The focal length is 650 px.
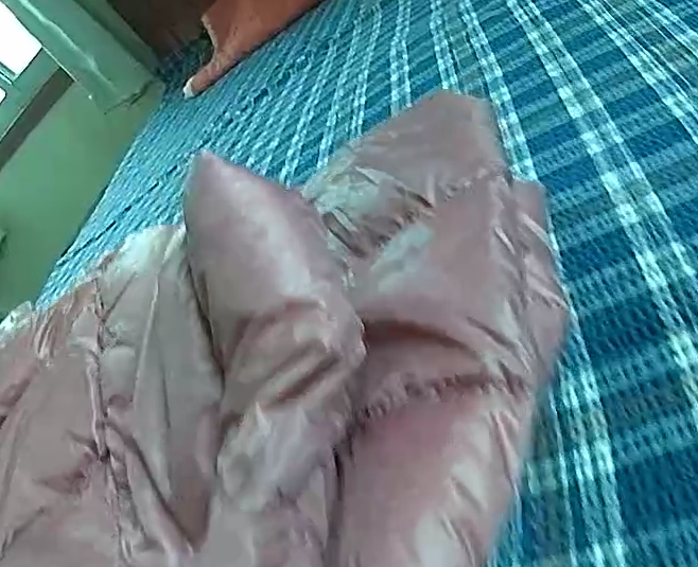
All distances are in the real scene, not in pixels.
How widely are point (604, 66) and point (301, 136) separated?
258 mm

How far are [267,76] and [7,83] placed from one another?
137.9 centimetres

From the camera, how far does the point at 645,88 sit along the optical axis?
0.245m

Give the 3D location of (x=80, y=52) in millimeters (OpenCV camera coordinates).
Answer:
(-643, -612, 1447)

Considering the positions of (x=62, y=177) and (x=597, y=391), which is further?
(x=62, y=177)

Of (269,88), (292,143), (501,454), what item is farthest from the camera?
(269,88)

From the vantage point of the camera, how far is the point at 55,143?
6.108 feet

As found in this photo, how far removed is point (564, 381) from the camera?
0.170 meters

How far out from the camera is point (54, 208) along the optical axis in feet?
6.547

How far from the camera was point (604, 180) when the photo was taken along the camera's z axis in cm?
22.0

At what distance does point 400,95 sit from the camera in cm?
41.4

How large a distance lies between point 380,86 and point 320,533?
0.397m

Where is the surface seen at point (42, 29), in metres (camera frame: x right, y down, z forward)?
(-0.732, -0.682, 1.403)

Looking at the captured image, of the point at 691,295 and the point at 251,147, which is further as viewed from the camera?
the point at 251,147

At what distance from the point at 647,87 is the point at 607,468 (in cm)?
17.7

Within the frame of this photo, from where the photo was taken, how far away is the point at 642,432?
14.3 cm

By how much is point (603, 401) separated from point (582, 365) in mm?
15

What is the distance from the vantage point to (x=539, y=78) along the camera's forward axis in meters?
0.311

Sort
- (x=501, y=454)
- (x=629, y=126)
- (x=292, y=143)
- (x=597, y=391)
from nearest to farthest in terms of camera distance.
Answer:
(x=501, y=454), (x=597, y=391), (x=629, y=126), (x=292, y=143)

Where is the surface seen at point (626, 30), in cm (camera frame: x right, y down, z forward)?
(13.8, -13.7, 29.1)

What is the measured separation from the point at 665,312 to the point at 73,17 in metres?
1.606

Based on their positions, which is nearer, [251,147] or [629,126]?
[629,126]

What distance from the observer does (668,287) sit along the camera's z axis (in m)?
0.169
